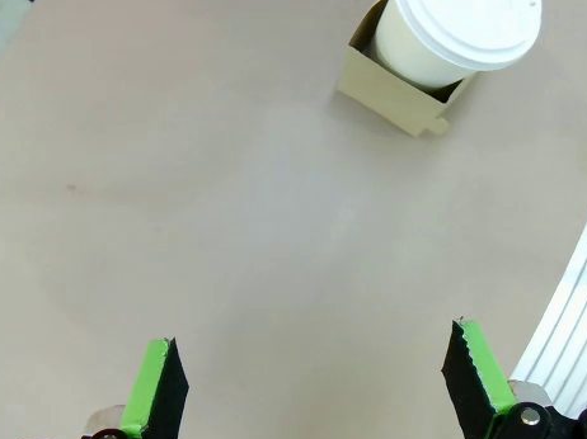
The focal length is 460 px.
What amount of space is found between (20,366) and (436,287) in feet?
1.305

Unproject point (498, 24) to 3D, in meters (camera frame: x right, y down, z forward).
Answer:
(0.107, -0.102, 0.210)

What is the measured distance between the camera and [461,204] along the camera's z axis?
15.22 inches

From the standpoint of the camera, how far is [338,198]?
0.388 metres

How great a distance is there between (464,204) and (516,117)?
4.04 inches

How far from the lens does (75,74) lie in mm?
399

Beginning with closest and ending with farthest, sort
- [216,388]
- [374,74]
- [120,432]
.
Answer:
[120,432]
[374,74]
[216,388]

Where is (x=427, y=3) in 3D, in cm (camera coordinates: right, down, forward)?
(6.8, -11.0, 21.0)

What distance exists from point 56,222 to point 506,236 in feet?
1.346

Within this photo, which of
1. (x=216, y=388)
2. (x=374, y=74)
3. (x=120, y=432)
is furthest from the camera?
(x=216, y=388)

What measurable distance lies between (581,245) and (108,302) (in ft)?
1.842

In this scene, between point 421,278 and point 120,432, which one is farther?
point 421,278

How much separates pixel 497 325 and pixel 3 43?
169.1 centimetres

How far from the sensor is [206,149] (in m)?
0.392

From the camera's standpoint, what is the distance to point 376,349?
1.241 ft

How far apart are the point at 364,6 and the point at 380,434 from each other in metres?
0.392

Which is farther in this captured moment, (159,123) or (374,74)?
(159,123)

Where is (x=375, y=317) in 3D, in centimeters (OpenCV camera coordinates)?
(7.0, 8.3, 38.0)

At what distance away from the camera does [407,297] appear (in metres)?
0.381

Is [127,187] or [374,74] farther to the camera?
[127,187]

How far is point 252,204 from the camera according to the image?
0.388 m

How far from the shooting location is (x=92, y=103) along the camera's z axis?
15.61 inches

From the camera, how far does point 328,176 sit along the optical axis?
0.389 m
